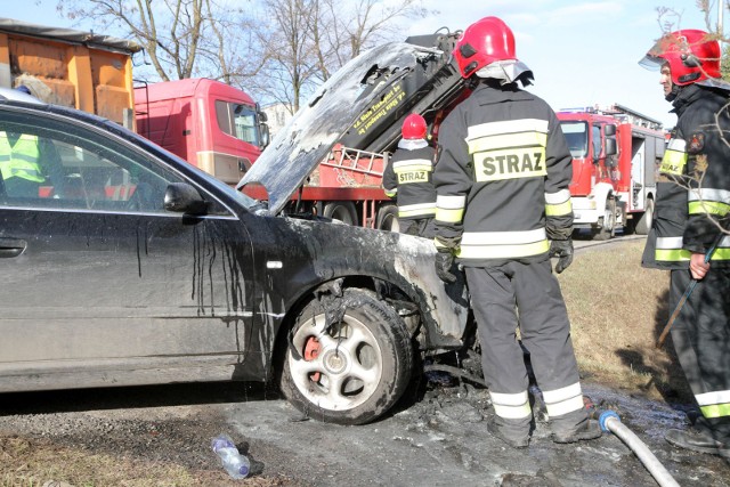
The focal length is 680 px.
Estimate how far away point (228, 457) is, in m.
3.031
